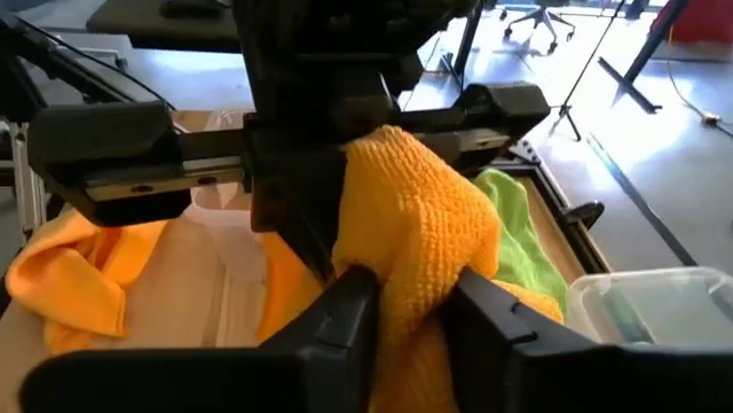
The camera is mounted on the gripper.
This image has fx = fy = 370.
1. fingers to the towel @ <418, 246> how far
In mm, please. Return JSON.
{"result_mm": 24}
